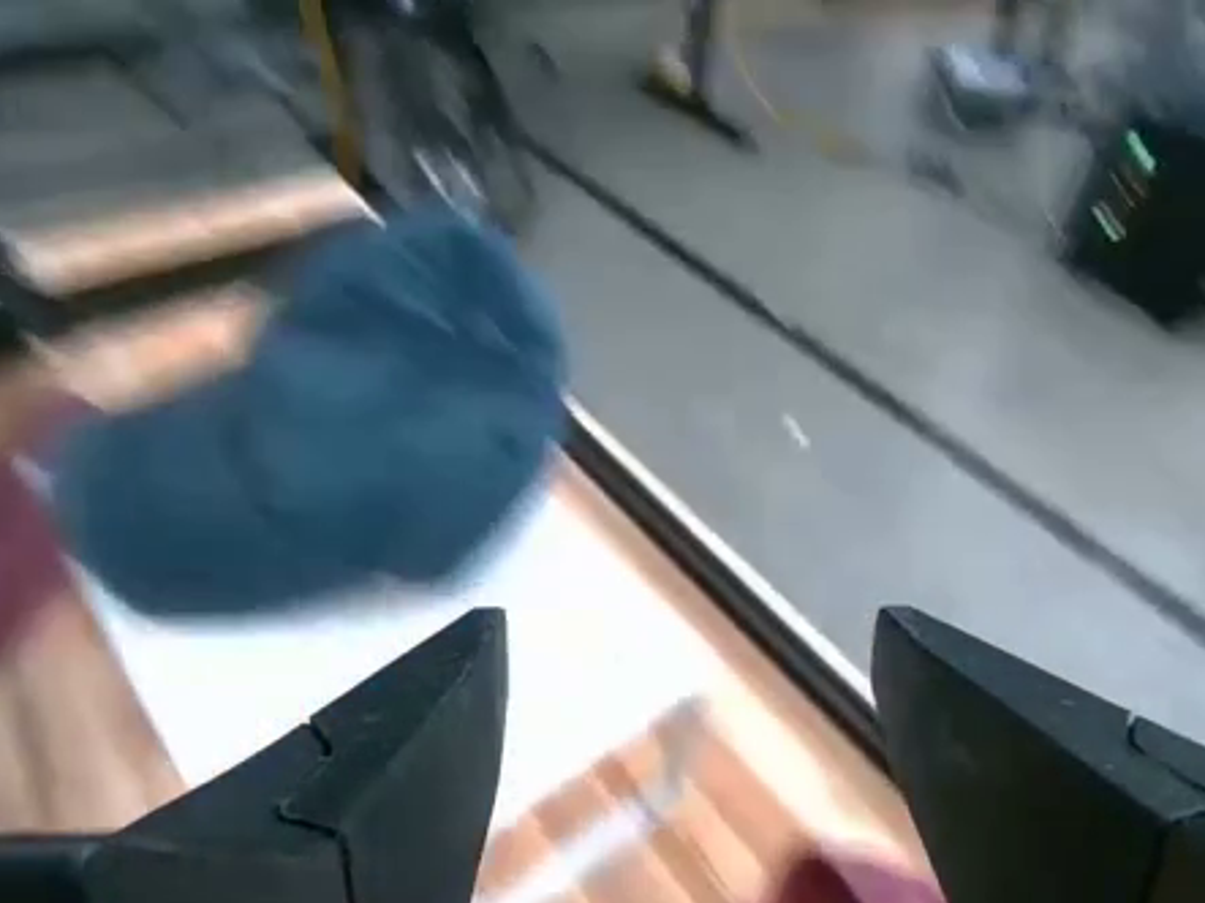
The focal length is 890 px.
I'm curious how long the blue hat at (x=322, y=474) is. Report lengths in m. Number only.
0.249

Could a parallel gripper set to 0.09 meters close around the blue hat at (x=322, y=474)?
no

What's the camera's distance to the blue hat at (x=322, y=474), in m? Number only.
0.402

